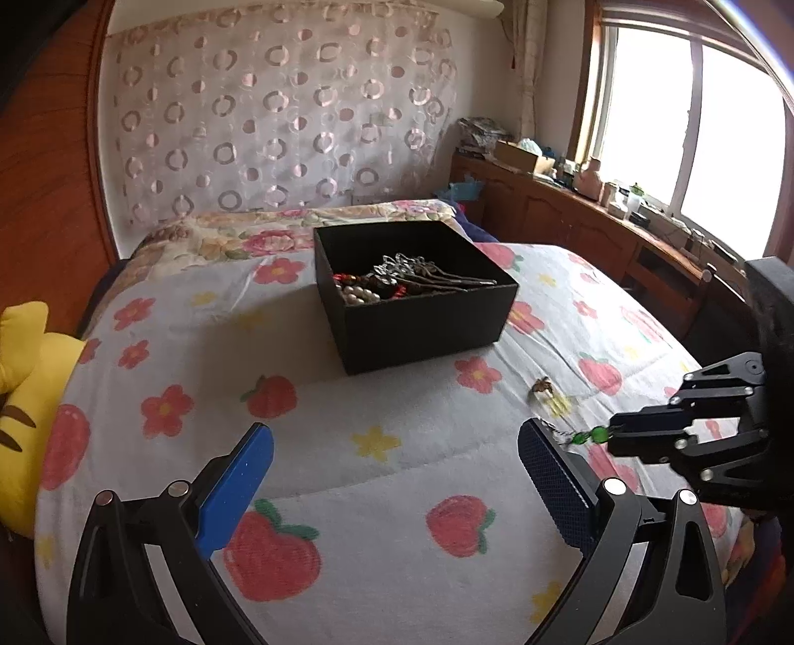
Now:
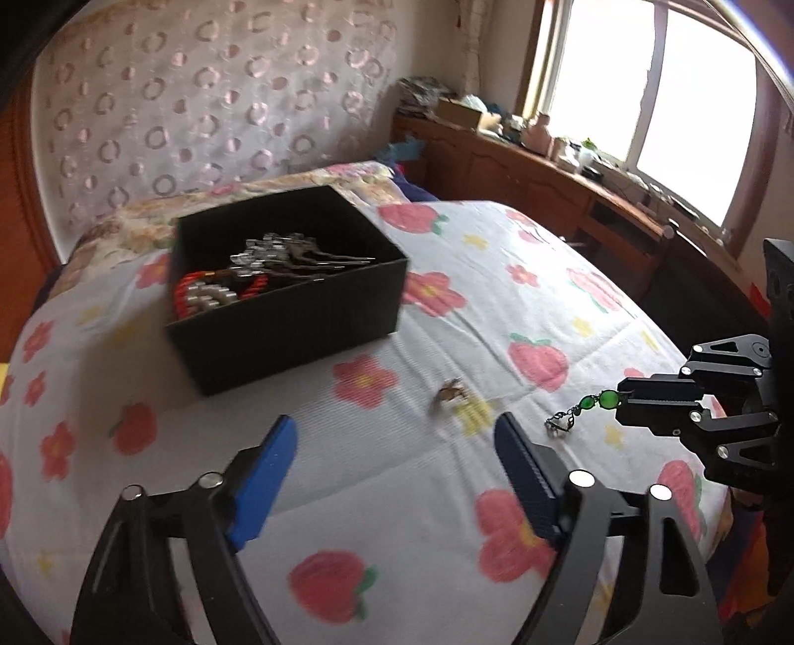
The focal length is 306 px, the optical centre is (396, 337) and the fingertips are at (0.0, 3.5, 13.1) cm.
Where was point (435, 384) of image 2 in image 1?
[529, 381]
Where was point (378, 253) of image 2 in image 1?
[496, 278]
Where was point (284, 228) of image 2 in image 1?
[407, 251]
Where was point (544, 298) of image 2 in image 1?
[602, 328]
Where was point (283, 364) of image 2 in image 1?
[419, 356]
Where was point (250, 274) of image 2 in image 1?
[391, 282]
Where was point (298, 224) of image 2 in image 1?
[415, 249]
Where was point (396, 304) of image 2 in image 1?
[504, 319]
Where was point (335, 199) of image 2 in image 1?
[448, 234]
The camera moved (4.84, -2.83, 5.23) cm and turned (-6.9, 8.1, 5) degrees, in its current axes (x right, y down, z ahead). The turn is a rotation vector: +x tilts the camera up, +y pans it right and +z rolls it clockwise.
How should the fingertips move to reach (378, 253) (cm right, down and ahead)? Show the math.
In image 1: (496, 278)
Lens distortion: small
Corrected for the turn = (496, 278) rotated by (6.9, -8.1, -5) degrees = (445, 235)
Parallax in x = 445 - 378 = 67 px
Pixels from centre = 445 - 396 = 49 px
Depth = (focal length * move right - pixels from centre * move ahead) / parallax = (306 * 4.84 - 49 * 5.23) / 67 = (1481.04 - 256.27) / 67 = 1224.77 / 67 = 18.3 cm
Right of the camera ~ -1.1 cm
Down from the camera ~ -5.2 cm
From the fingertips = (right, down, depth) - fingertips = (-1.1, -5.2, 18.3) - (0.0, 3.5, 13.1) = (-1.1, -8.7, 5.2) cm
Between the fingers? no
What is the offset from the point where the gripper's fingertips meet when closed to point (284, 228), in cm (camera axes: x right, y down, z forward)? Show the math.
In image 1: (407, 251)
Lens distortion: too large to triangulate
Depth ~ 22.3 cm
Right of the camera ~ -9.0 cm
Down from the camera ~ -8.7 cm
From the fingertips = (right, down, depth) - fingertips = (-9.0, -8.7, 22.3) - (0.0, 3.5, 13.1) = (-9.0, -12.2, 9.2) cm
Between the fingers? no
